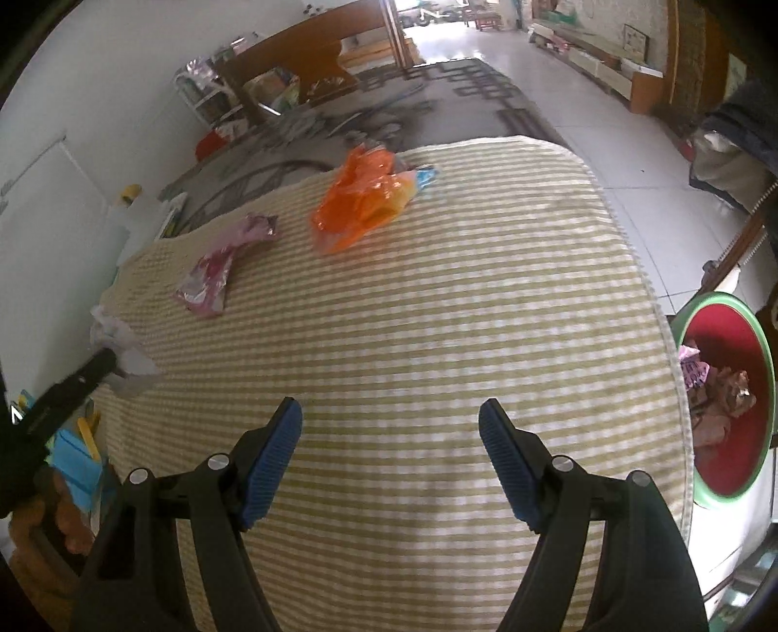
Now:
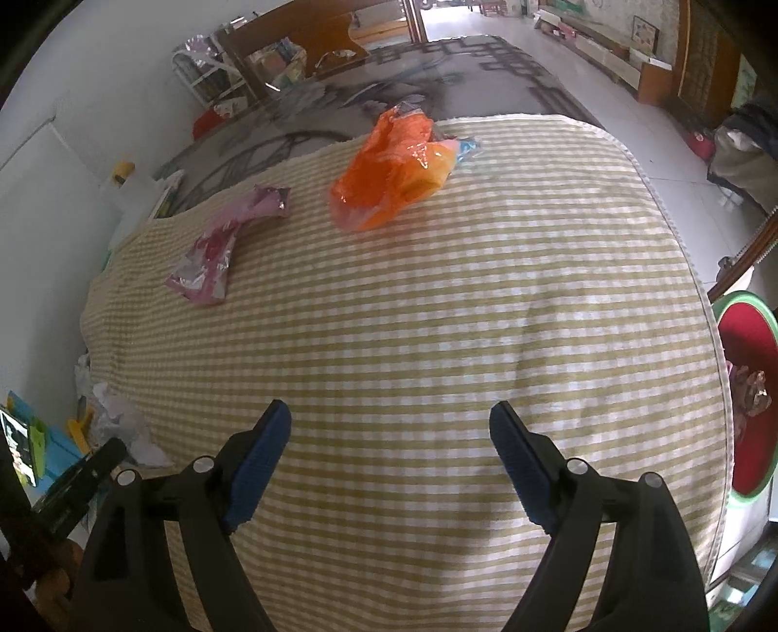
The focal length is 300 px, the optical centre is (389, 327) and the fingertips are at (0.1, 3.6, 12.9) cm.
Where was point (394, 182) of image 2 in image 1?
[358, 211]
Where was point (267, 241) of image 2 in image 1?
[259, 262]
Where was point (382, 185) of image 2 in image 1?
[350, 215]
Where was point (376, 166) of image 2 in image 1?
[345, 198]
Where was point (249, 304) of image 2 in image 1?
[243, 316]
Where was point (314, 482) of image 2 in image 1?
[304, 479]
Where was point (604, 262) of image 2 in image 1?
[547, 271]
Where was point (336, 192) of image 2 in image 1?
[315, 220]
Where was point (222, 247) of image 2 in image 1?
[221, 266]
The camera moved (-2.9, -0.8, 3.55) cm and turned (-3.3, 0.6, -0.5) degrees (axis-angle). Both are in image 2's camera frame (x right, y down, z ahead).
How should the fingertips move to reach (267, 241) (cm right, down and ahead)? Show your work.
Same point in image 1: (259, 262)
Lens distortion: too large to triangulate
Depth ≈ 25.3 cm
Right of the camera ≈ -11.3 cm
Down from the camera ≈ -8.0 cm
Offset = (right, down, depth) - fingertips = (-11.3, -8.0, 25.3) - (0.1, 3.6, 12.9) = (-11.4, -11.6, 12.4) cm
Between the fingers? no
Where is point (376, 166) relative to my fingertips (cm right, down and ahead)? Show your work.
Same point in image 1: (345, 198)
Lens distortion: too large to triangulate
Depth ≈ 18.5 cm
Right of the camera ≈ -0.9 cm
Down from the camera ≈ -11.1 cm
Offset = (right, down, depth) - fingertips = (-0.9, -11.1, 18.5) - (0.1, 3.6, 12.9) = (-1.0, -14.7, 5.6) cm
Between the fingers? no
